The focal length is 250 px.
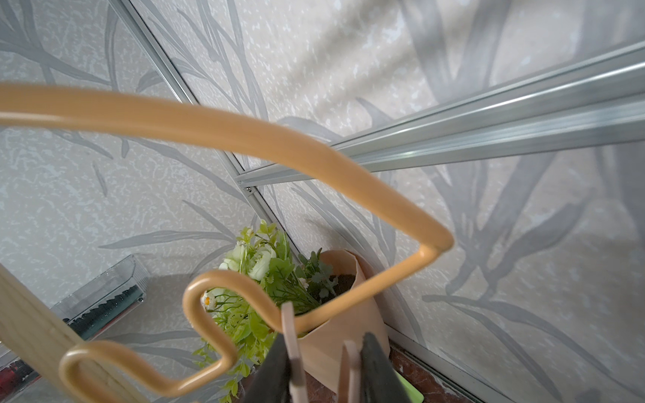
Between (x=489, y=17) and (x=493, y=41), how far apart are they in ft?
0.041

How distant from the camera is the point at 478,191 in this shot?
0.216 meters

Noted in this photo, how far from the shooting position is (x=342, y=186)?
6.7 cm

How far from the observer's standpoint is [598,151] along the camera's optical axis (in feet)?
0.474

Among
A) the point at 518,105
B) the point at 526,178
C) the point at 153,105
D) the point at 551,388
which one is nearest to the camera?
the point at 153,105

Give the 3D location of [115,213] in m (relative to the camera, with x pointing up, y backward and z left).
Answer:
(-0.025, -0.575, 0.468)

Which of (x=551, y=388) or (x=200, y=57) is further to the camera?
(x=200, y=57)

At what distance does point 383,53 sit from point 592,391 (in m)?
0.362

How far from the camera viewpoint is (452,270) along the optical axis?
30.4 centimetres

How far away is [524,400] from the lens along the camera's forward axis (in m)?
0.340

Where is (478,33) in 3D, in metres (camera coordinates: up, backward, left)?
(0.095, -0.151, -0.095)

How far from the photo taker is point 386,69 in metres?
0.210

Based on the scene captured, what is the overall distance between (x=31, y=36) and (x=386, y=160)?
746 millimetres

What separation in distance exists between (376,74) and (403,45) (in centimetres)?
3.5

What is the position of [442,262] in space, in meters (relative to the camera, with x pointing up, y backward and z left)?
(-0.070, -0.309, -0.147)

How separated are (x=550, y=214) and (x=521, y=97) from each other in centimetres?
10.4

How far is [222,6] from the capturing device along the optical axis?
32.6 centimetres

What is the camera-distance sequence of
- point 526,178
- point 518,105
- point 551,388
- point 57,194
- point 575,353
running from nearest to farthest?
point 518,105 < point 526,178 < point 575,353 < point 551,388 < point 57,194

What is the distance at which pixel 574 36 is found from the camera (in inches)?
4.90

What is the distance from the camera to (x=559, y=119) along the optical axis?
11.8 centimetres

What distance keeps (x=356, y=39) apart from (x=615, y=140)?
0.584 feet

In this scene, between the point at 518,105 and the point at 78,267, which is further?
the point at 78,267

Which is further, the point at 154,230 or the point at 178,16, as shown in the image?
the point at 154,230
